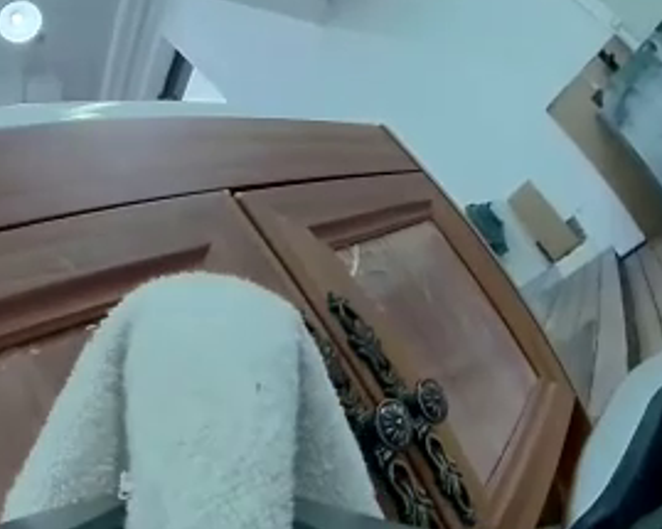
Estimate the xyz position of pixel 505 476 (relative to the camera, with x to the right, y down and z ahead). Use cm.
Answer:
(12.3, 13.2, 23.1)

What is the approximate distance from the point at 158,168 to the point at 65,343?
117 millimetres

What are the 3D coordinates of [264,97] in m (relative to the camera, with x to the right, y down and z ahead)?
(-0.567, -1.648, 3.548)

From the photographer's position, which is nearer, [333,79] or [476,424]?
[476,424]

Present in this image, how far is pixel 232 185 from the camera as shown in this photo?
221 mm

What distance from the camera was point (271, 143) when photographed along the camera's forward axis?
0.919ft

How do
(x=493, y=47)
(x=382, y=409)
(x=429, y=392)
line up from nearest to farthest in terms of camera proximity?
(x=382, y=409) → (x=429, y=392) → (x=493, y=47)

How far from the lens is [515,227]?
7.870 ft

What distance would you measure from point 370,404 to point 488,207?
2.44 metres

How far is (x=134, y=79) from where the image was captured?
447.8 cm

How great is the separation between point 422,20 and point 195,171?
2.99 m

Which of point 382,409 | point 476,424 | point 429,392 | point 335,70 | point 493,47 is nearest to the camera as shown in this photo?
point 382,409

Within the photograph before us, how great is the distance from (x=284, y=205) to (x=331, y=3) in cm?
338.8

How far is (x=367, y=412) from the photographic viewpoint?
0.17 meters

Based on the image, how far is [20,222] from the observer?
4.84 inches

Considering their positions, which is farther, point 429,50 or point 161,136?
point 429,50

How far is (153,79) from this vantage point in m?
4.65

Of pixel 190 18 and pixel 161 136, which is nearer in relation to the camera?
pixel 161 136

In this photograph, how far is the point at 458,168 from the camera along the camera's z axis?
2.69 m

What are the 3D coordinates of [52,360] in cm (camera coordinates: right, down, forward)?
(-10.1, 3.5, 10.8)

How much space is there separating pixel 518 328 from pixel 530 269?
7.360ft

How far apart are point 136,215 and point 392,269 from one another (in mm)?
185

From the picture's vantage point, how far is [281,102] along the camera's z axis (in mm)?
3441
